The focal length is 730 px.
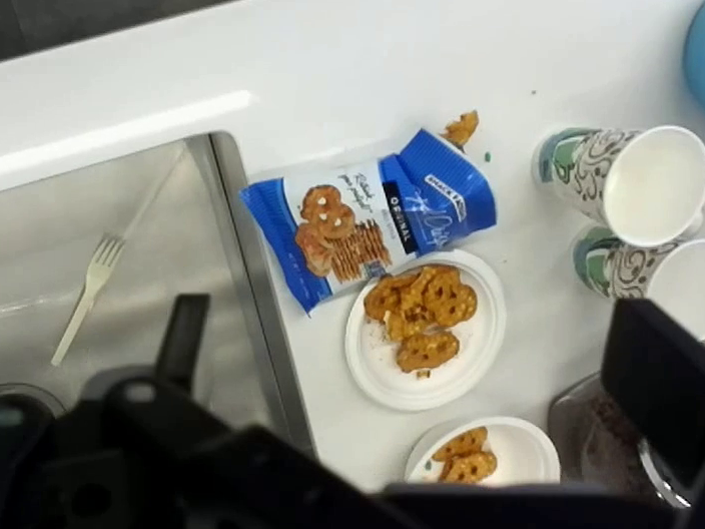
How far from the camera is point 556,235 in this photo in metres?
0.686

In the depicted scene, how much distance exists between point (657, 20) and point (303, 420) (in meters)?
0.465

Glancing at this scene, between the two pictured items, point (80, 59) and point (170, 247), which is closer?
point (80, 59)

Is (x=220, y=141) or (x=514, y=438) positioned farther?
(x=514, y=438)

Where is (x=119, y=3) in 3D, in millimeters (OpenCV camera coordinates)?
(-414, -465, 1267)

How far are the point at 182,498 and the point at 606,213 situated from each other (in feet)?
1.688

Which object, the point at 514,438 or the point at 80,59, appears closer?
the point at 80,59

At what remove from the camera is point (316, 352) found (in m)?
0.640

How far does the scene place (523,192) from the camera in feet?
2.172

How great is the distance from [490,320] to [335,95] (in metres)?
0.250

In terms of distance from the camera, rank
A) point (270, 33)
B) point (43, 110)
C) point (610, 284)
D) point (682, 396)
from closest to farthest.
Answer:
1. point (682, 396)
2. point (43, 110)
3. point (270, 33)
4. point (610, 284)

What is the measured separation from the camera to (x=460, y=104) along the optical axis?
0.616 metres

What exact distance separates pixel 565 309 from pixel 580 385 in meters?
0.087

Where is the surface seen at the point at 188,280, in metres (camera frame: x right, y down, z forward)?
(-0.175, 0.017, 0.769)

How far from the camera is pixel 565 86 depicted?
0.645 m

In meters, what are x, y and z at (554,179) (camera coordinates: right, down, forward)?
(0.165, -0.070, 0.633)

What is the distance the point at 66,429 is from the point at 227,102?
0.463 m

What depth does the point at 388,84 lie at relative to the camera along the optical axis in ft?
1.932

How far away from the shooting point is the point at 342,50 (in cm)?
56.8

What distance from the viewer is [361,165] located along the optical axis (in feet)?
1.837

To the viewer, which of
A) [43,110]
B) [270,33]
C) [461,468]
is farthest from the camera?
[461,468]

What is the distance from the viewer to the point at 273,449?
0.094m

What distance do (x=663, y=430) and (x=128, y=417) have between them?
0.100 metres
